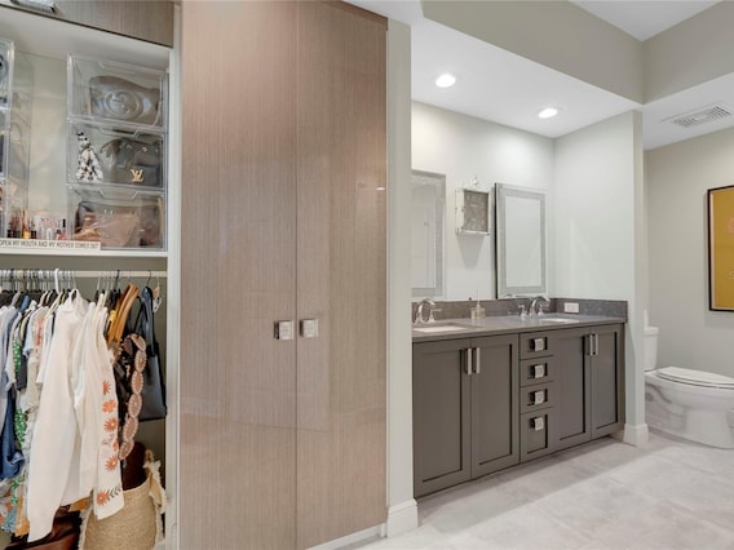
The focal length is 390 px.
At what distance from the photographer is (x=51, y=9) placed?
1.34 metres

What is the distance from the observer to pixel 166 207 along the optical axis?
1.61 metres

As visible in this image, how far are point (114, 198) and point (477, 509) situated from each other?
2.34 meters

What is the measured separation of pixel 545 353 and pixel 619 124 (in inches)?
75.4

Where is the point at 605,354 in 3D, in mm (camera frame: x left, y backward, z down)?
(-1767, -2886, 590)

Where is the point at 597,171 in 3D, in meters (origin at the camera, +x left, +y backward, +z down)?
(-1.88, -3.17, -0.85)

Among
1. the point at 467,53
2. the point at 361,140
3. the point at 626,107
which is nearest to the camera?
the point at 361,140

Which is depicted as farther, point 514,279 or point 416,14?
point 514,279

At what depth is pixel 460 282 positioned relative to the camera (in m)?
2.98

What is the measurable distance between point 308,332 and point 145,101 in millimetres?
1245

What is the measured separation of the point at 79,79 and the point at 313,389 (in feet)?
5.28

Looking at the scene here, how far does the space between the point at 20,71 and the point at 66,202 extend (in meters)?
0.55

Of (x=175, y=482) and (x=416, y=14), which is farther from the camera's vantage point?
(x=416, y=14)

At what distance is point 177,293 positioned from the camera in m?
1.47

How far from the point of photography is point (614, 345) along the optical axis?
2938 millimetres

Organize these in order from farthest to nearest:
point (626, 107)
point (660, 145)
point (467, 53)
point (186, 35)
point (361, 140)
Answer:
point (660, 145), point (626, 107), point (467, 53), point (361, 140), point (186, 35)

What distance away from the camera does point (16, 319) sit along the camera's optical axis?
131 centimetres

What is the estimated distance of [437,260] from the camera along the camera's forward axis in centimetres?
283

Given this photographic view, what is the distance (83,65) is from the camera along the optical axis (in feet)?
5.13

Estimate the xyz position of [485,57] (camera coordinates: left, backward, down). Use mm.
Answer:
(-693, -2274, -1277)

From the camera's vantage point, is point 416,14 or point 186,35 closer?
point 186,35

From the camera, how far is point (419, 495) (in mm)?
2049

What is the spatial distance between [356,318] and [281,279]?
0.39 metres
